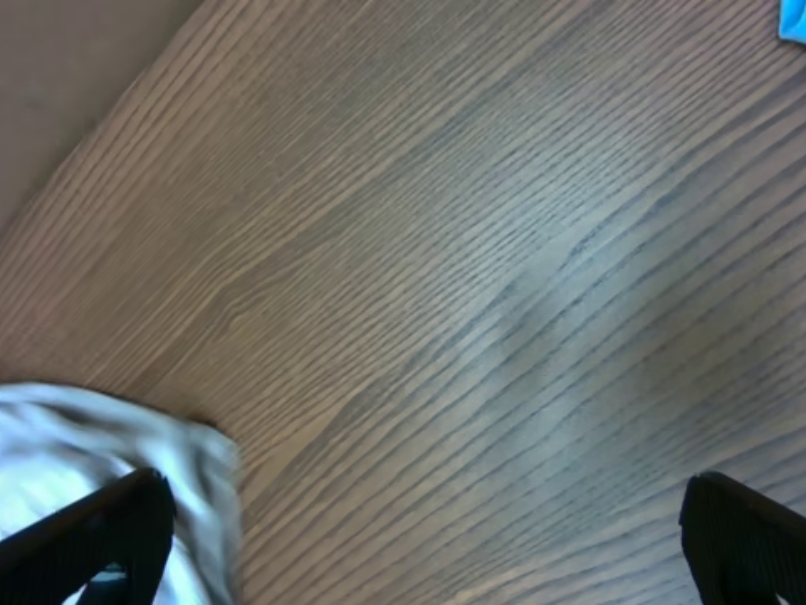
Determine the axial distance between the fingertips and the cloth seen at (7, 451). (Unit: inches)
9.1 inches
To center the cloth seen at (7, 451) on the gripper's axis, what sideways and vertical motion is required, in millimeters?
300 millimeters left / 186 millimeters down
